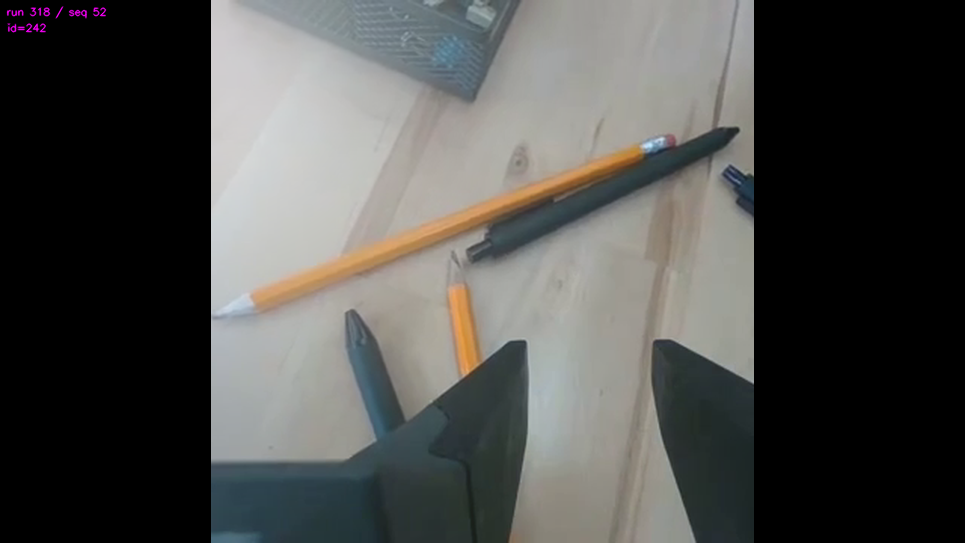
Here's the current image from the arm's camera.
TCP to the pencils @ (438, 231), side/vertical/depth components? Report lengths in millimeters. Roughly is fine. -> The pencils @ (438, 231) is 49 mm to the left, 11 mm up and 72 mm forward.
